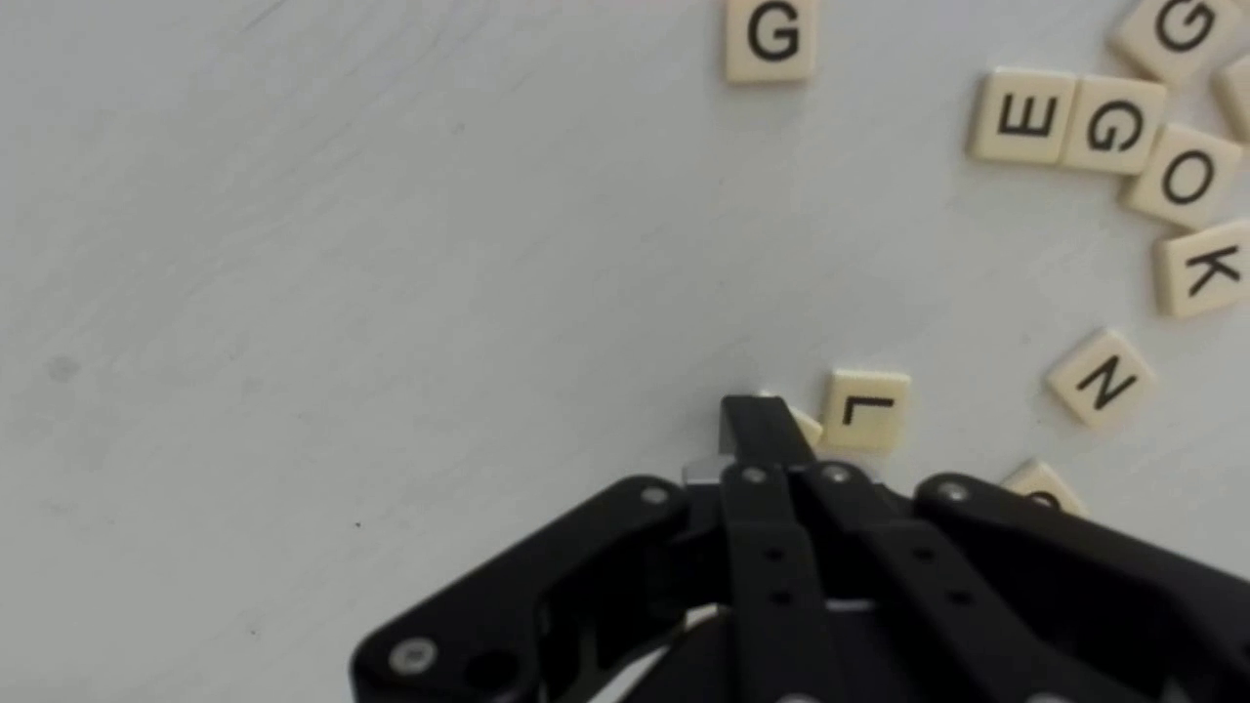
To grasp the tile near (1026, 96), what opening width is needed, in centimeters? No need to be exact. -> 2 centimeters.
